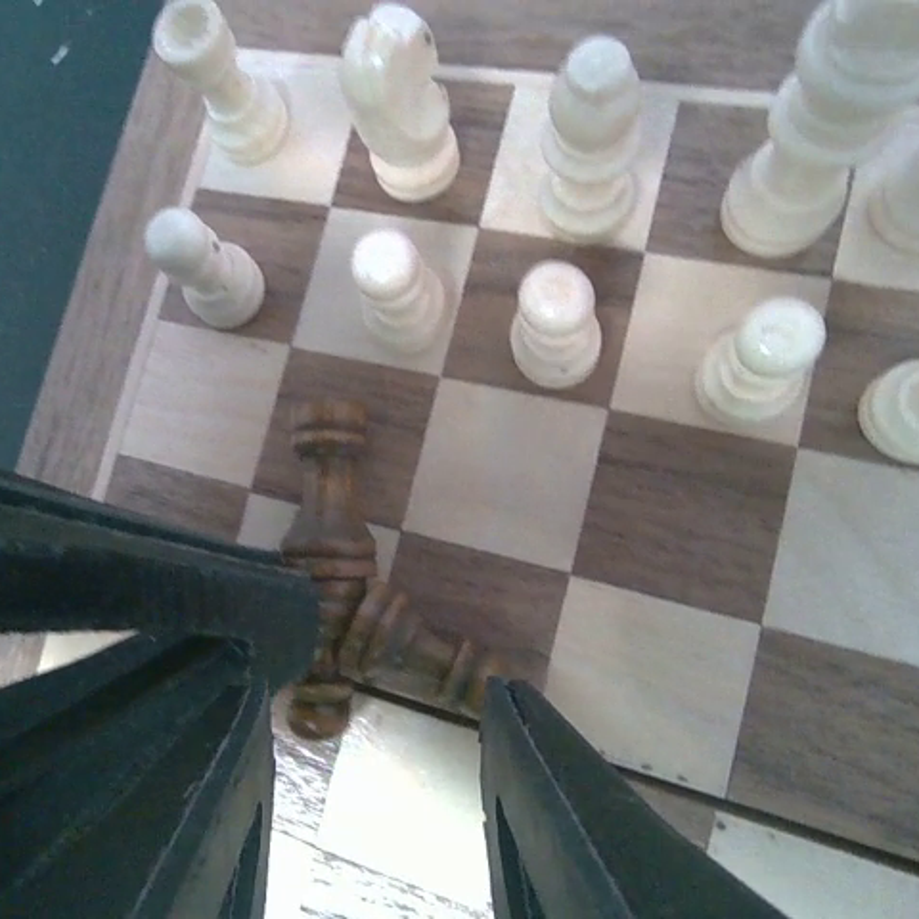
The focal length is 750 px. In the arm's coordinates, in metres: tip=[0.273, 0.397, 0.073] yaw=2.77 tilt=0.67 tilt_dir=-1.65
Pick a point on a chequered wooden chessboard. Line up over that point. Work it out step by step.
Chequered wooden chessboard: at (741, 604)
Where the gripper would land: (417, 693)
Gap right in the image ≈ 0.052 m
Gap up in the image ≈ 0.014 m
Image right, in the arm's axes = (cos(yaw), sin(yaw)) = (cos(2.77), sin(2.77)) = (-0.932, 0.363)
Image up, in the arm's axes = (-sin(yaw), cos(yaw)) = (-0.363, -0.932)
Move = gap right × image right + gap up × image up = 0.052 × (-0.932, 0.363) + 0.014 × (-0.363, -0.932) = (-0.054, 0.006) m
New position = tip + move = (0.273, 0.397) + (-0.054, 0.006) = (0.219, 0.403) m
Length of the move = √((-0.054)² + 0.006²) = 0.054 m
Already lined up (within 0.02 m)? 0.054 ≥ 0.02, so no
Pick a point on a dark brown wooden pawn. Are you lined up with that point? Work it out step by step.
Dark brown wooden pawn: at (330, 544)
Where the gripper would land: (417, 693)
Gap right in the image ≈ -0.013 m
Gap up in the image ≈ 0.024 m
Image right, in the arm's axes = (cos(yaw), sin(yaw)) = (cos(2.77), sin(2.77)) = (-0.932, 0.363)
Image up, in the arm's axes = (-sin(yaw), cos(yaw)) = (-0.363, -0.932)
Move = gap right × image right + gap up × image up = -0.013 × (-0.932, 0.363) + 0.024 × (-0.363, -0.932) = (0.003, -0.027) m
New position = tip + move = (0.273, 0.397) + (0.003, -0.027) = (0.276, 0.370) m
Length of the move = √(0.003² + (-0.027)²) = 0.027 m
Lined up (within 0.02 m)? 0.027 ≥ 0.02, so no
